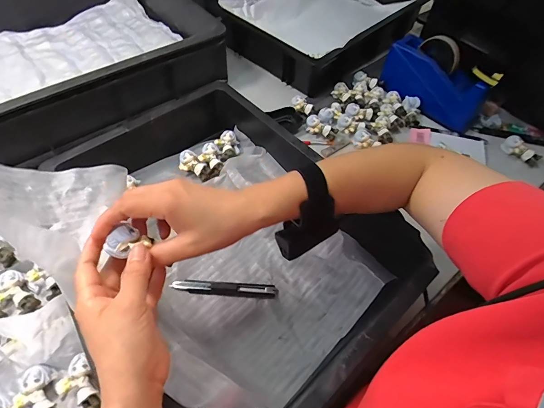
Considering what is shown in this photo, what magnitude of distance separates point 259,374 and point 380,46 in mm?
730

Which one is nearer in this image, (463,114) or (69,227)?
(69,227)

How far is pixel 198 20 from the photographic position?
0.667 metres

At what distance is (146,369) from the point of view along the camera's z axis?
0.793ft

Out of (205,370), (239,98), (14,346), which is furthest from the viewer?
(239,98)

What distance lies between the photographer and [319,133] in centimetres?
62.5

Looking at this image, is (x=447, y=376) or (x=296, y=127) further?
(x=296, y=127)

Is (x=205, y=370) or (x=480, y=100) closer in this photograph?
(x=205, y=370)

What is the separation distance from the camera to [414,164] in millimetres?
349

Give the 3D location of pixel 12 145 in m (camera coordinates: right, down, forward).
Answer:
(-0.398, -0.089, 0.512)

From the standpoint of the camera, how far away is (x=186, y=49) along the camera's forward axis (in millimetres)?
582

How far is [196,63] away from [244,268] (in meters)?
0.396

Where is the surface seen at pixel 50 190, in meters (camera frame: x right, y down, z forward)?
(-0.256, -0.016, 0.386)

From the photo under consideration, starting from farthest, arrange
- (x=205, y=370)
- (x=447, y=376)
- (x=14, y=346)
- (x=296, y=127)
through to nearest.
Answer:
(x=296, y=127), (x=14, y=346), (x=205, y=370), (x=447, y=376)

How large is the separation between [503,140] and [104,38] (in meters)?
0.813

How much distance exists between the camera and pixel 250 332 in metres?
0.421

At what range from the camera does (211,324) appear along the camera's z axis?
0.420m

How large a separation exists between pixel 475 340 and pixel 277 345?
0.808 feet

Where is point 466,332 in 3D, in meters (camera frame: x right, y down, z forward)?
(0.132, 0.087, 0.227)

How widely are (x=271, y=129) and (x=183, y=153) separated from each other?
0.157 m

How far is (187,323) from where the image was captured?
1.367ft

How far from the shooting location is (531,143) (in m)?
0.572

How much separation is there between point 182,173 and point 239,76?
0.310 meters
